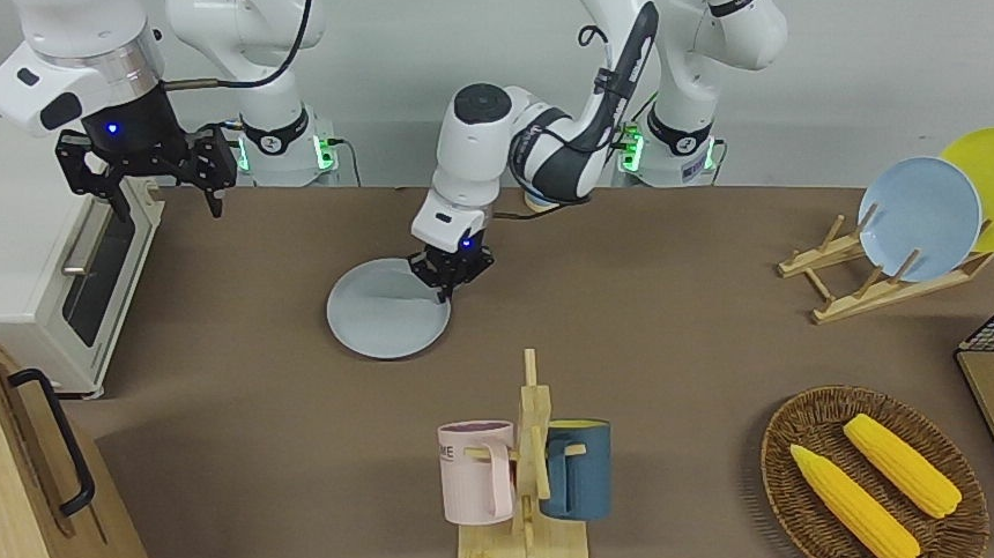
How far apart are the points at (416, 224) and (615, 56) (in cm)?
31.6
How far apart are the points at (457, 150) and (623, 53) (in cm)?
22.8
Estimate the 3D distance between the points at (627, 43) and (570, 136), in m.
0.12
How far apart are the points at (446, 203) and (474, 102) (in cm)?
13.9
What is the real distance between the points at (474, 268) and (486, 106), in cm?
29.0
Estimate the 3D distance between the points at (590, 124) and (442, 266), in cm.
29.5
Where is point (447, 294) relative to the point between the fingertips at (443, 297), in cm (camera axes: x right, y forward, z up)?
0.8, -2.0, 0.5
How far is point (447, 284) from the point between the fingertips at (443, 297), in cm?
3.6
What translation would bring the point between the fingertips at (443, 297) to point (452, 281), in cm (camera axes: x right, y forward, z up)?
1.7, -4.5, 2.3
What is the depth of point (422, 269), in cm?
102.0
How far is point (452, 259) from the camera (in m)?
1.02
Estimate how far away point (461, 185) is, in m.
0.88
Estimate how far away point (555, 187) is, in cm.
88.2
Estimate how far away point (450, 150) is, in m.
0.85
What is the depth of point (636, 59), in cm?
84.4
